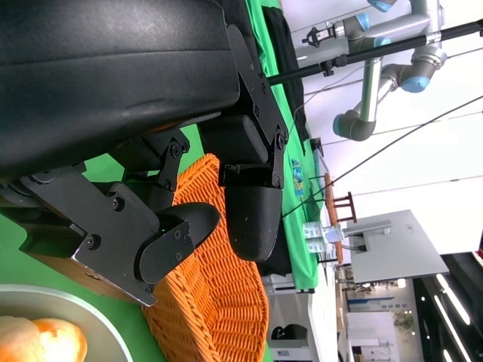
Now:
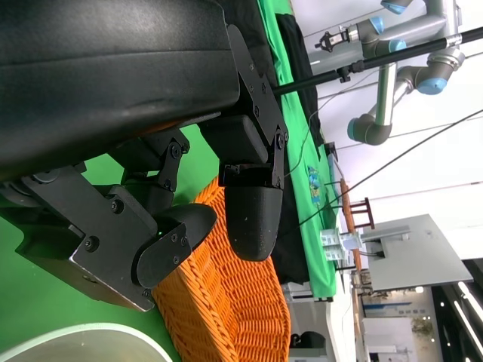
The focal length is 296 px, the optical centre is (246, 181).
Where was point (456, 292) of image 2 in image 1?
[436, 287]
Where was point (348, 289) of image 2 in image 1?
[331, 283]
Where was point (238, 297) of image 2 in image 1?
[217, 285]
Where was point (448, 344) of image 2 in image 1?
[428, 337]
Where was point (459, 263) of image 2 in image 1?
[437, 257]
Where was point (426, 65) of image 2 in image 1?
[410, 63]
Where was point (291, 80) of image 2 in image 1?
[276, 73]
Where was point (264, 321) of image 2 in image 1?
[243, 308]
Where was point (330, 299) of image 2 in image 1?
[312, 291]
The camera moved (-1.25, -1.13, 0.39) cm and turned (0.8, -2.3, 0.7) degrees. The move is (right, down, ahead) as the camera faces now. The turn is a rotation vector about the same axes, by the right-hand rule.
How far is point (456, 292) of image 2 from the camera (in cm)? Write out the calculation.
Match in image 1: (436, 287)
Lens distortion: small
Without the rotation = (436, 287) rotated by (-0.8, 2.3, -0.7) degrees = (456, 292)
Parallax in x = 456 − 456 = 0 px, too small to triangulate
Depth by eye ≈ 437.2 cm
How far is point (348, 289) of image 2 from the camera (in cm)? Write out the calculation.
Match in image 1: (331, 283)
Lens distortion: small
Without the rotation = (331, 283) rotated by (-0.8, 2.3, -0.7) degrees = (346, 288)
Parallax in x = 346 − 348 = -2 px, too small to triangulate
Depth by eye ≈ 153.5 cm
